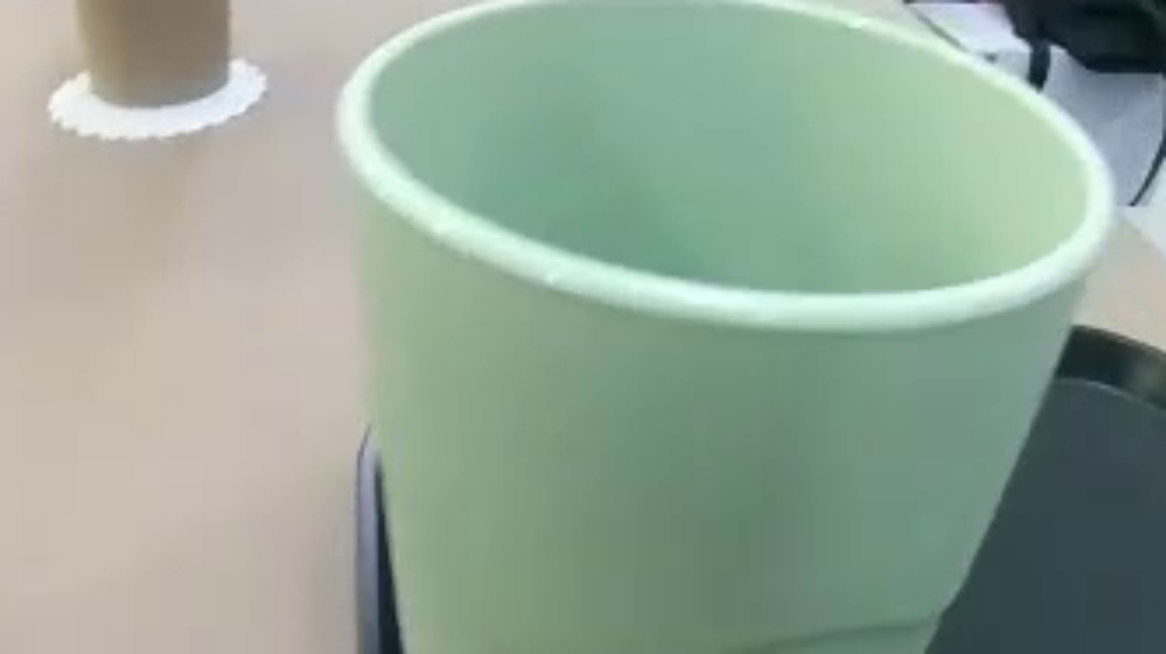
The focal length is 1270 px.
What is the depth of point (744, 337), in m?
0.105
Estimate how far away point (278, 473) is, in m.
0.332
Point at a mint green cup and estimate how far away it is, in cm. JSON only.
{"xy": [758, 361], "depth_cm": 10.6}
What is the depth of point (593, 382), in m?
0.111
